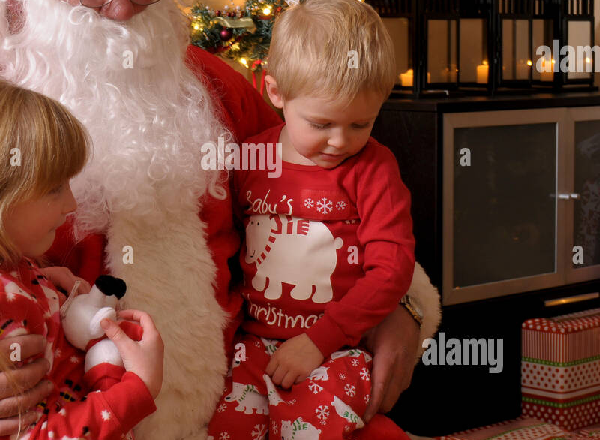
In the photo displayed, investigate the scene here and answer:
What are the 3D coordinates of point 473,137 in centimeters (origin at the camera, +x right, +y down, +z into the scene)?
(60, -29, 309)

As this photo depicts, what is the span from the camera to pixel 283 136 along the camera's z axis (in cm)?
185

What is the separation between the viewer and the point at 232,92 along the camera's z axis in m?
1.99

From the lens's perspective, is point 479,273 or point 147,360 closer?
point 147,360

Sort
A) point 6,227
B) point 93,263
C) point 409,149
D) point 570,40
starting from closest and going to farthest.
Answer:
point 6,227 < point 93,263 < point 409,149 < point 570,40

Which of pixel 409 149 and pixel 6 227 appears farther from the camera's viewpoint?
pixel 409 149

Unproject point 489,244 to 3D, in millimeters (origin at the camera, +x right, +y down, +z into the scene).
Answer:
(684, 87, 3227)

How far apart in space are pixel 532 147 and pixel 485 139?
0.26m

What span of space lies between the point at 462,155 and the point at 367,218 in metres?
1.41

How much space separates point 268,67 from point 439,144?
51.7 inches

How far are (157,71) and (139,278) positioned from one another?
1.48 ft

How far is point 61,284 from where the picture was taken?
56.3 inches

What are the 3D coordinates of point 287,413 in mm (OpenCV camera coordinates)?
(-24, 360, 1644)

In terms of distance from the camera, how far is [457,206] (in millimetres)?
3094

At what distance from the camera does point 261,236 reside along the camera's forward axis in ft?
5.90

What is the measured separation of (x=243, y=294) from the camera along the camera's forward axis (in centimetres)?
184

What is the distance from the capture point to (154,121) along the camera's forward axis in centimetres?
172

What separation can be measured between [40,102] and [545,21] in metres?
2.89

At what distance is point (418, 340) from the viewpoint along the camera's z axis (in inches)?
74.7

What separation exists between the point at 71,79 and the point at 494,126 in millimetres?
1859

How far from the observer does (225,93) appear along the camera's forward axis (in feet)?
6.52

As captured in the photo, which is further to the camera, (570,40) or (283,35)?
(570,40)

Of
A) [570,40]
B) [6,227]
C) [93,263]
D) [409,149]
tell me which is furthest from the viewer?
[570,40]
